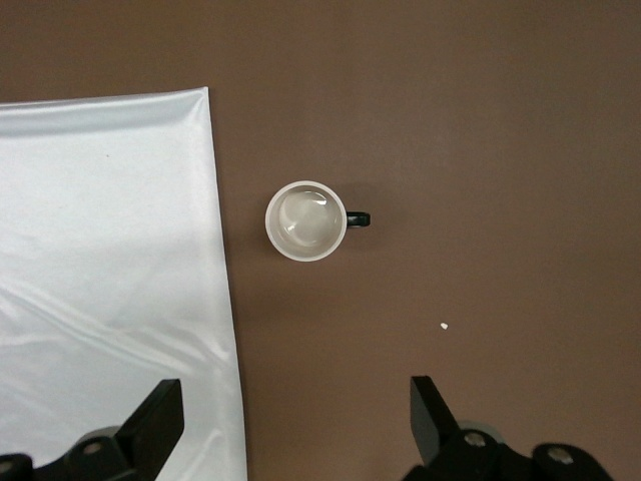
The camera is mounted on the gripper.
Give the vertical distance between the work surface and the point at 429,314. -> 0.0 centimetres.
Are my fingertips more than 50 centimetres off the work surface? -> No.
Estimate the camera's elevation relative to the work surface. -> 53.6 centimetres.
